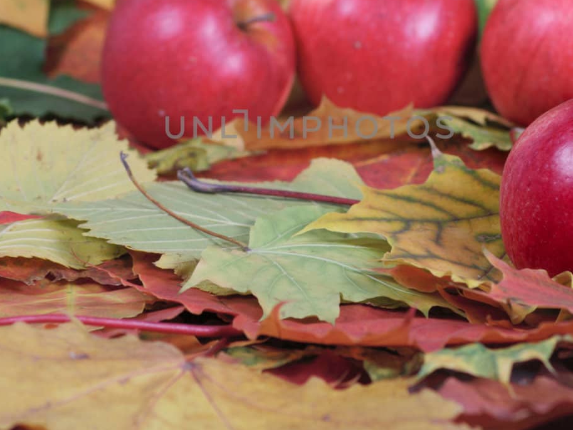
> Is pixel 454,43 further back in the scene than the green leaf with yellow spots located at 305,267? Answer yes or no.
Yes.
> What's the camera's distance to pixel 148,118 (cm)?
52.5 cm.
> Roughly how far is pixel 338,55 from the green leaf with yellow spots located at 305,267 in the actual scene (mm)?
158 mm.
